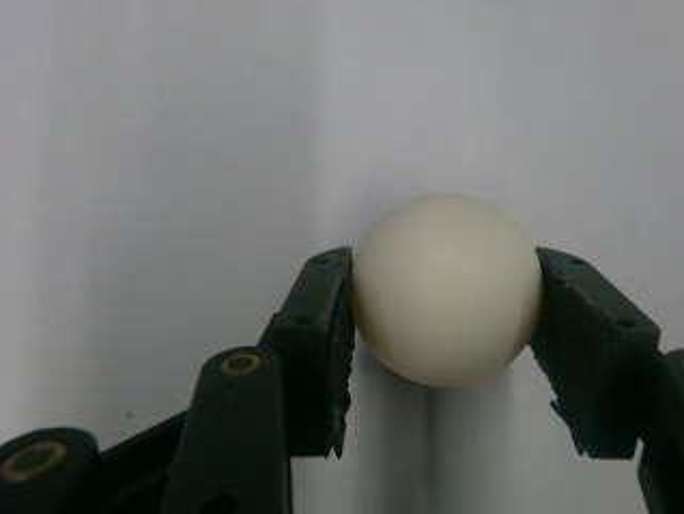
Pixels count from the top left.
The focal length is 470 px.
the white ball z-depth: 0.075 m
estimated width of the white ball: 0.033 m
